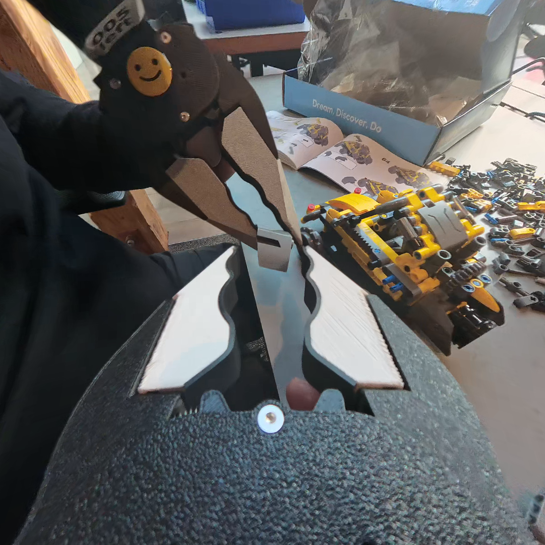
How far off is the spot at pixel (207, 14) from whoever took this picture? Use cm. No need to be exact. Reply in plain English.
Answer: The distance from the camera to the spot at pixel (207, 14) is 59 centimetres.
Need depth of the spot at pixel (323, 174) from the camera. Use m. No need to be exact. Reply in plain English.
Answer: Measured from the camera, the spot at pixel (323, 174) is 0.33 metres away.
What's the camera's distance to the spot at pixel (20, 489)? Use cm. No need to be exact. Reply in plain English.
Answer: The spot at pixel (20, 489) has a depth from the camera of 12 centimetres.
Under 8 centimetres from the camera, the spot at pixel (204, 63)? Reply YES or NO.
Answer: NO
